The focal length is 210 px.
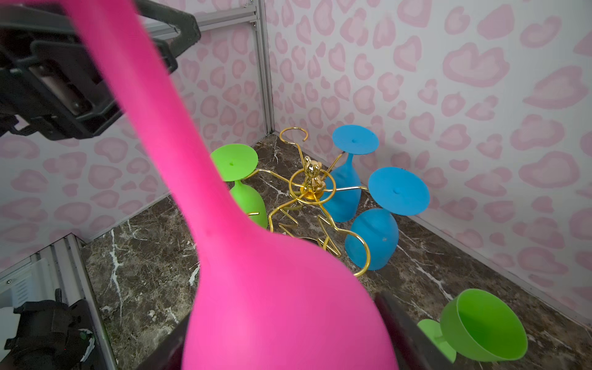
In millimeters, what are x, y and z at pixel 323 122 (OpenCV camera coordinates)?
(102, -205, 713)

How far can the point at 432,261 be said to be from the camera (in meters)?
0.522

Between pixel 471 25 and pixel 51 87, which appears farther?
pixel 471 25

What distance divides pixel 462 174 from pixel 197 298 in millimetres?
606

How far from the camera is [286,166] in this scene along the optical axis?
760 millimetres

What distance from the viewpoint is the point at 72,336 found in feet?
1.261

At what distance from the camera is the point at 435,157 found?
20.23 inches

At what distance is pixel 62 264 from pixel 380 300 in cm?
77.7

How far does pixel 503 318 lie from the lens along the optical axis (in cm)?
30.8

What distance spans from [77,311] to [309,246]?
652mm

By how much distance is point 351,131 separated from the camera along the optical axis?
35.6cm

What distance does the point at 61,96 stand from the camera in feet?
0.415

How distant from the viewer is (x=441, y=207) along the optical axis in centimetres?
56.5

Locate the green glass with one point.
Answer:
(247, 195)

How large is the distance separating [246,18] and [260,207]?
576mm

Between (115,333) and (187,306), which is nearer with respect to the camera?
(187,306)

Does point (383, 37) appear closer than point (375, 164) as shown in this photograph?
Yes

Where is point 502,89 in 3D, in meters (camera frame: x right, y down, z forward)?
(0.380, -0.165, 0.377)
